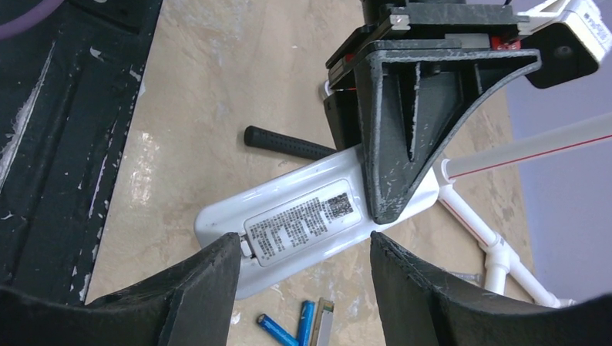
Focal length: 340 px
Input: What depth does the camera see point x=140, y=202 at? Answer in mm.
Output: 253
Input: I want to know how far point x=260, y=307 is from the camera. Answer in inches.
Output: 11.2
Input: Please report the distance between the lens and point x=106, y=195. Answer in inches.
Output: 9.5
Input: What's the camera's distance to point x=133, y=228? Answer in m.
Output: 0.245
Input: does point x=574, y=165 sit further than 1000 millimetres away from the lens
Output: no
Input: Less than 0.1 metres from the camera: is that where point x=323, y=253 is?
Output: no
